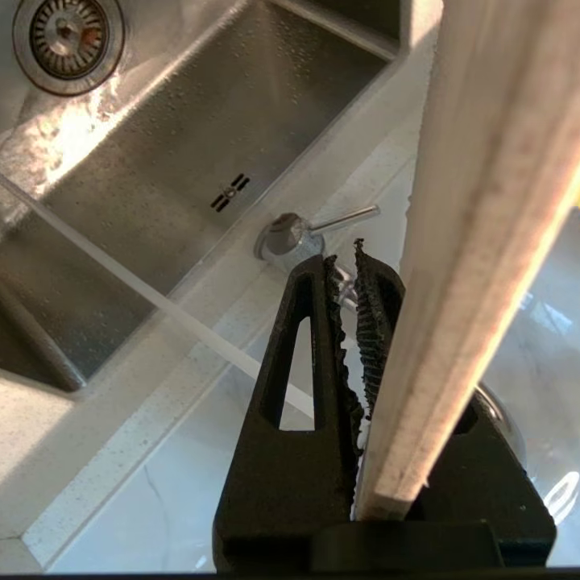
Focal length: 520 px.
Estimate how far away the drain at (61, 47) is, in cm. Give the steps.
Physical size ≈ 10.9 cm
Edges: (14, 47), (122, 47)
Size in the image = 122 - 14 = 108 px
Distance = focal length × physical size / size in the image = 520 × 10.9 / 108 = 52.5 cm
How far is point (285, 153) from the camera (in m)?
0.563
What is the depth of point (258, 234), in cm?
55.3
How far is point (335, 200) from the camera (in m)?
0.626
